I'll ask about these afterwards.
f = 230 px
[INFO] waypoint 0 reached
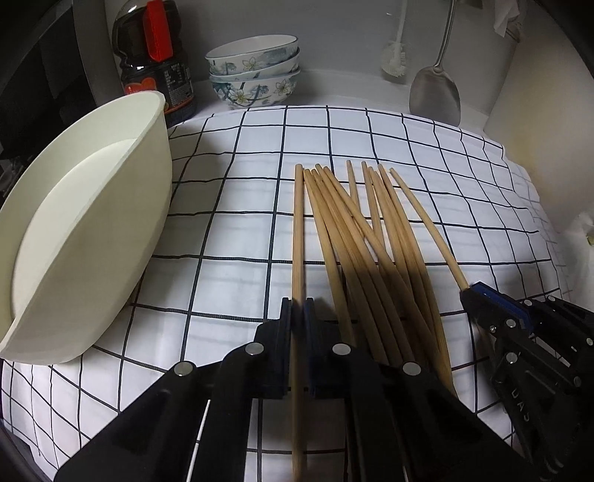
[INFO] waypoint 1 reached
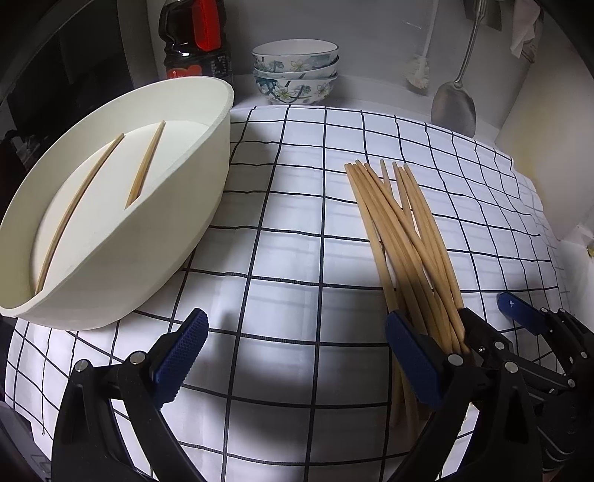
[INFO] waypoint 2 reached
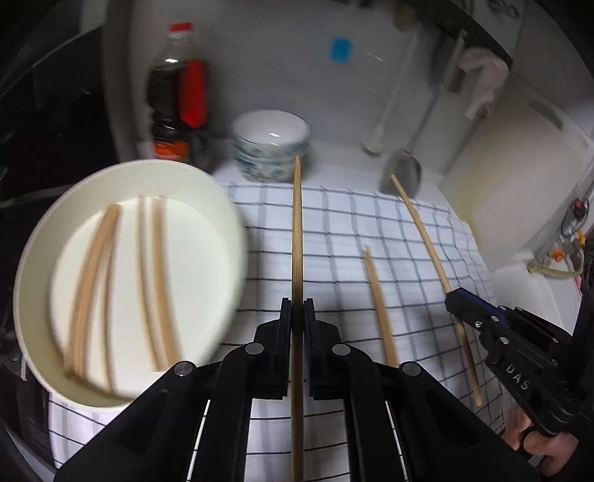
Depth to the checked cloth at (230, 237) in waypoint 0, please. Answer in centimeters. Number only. 15.7
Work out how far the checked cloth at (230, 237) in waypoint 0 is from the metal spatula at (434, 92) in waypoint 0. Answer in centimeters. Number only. 31.9
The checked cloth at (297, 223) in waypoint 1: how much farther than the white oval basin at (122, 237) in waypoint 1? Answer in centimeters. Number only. 10.1
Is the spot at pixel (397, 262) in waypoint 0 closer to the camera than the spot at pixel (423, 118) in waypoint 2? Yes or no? Yes.
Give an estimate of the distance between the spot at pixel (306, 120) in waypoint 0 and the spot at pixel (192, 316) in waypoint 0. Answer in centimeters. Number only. 22.0
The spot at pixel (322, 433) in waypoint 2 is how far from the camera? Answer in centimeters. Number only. 17.4
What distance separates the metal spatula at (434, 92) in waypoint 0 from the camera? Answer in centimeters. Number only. 21.6
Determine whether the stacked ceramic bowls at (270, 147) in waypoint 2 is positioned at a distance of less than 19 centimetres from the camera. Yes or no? No.
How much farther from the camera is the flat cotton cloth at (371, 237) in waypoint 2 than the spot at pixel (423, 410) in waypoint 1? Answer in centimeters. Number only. 25.0
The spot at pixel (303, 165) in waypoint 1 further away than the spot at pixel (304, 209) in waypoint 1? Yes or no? Yes.
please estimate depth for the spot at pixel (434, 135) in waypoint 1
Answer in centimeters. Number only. 24.8
